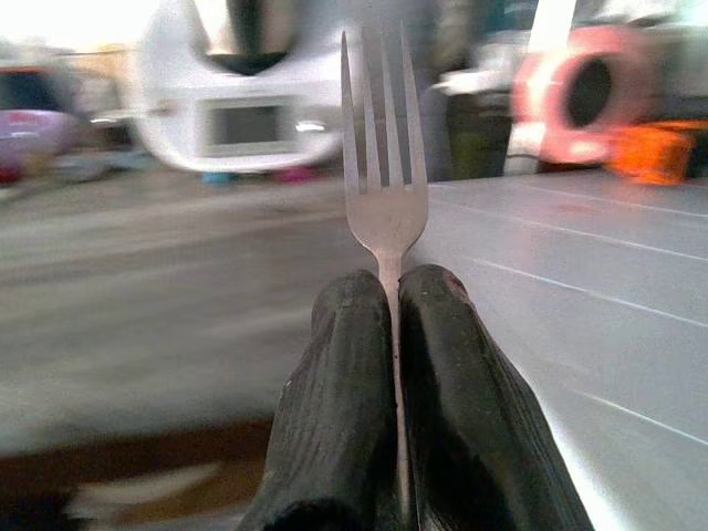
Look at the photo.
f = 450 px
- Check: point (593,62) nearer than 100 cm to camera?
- Yes
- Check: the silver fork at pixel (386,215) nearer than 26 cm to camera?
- Yes
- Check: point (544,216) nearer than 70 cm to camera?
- Yes
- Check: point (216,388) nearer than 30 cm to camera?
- Yes
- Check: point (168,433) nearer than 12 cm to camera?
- No
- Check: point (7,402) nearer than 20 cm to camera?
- No
